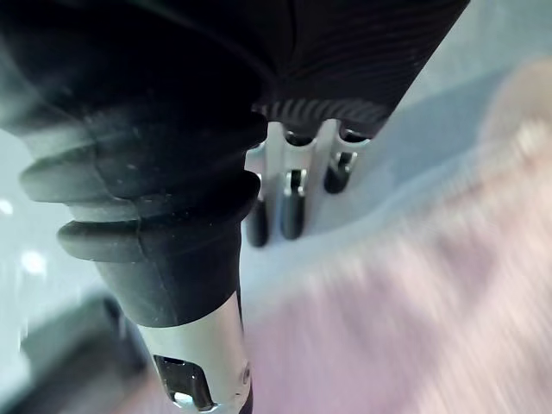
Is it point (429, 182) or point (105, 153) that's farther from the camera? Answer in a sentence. Between point (429, 182) and point (105, 153), the object deeper in the scene is point (429, 182).
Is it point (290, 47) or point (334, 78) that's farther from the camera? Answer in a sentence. Between point (290, 47) and point (334, 78), the object deeper in the scene is point (334, 78).
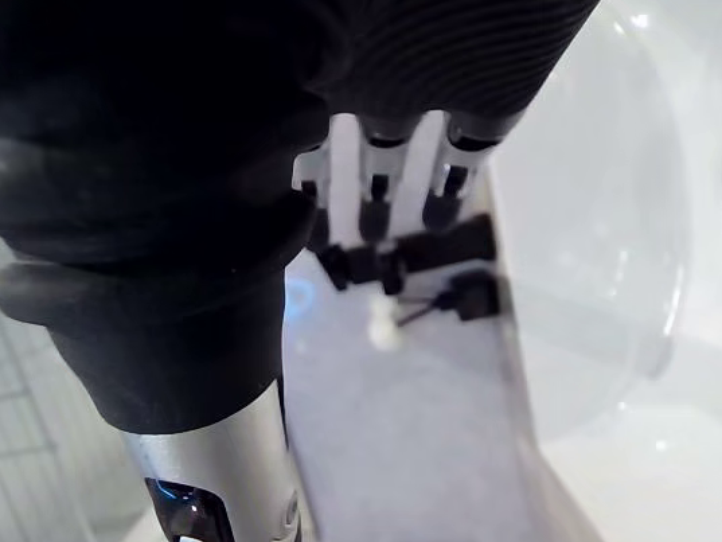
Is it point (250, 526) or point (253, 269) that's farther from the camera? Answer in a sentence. Between point (250, 526) and point (253, 269), the object deeper in the scene is point (250, 526).
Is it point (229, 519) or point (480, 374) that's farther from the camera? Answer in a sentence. Between point (229, 519) and point (480, 374), the object deeper in the scene is point (480, 374).
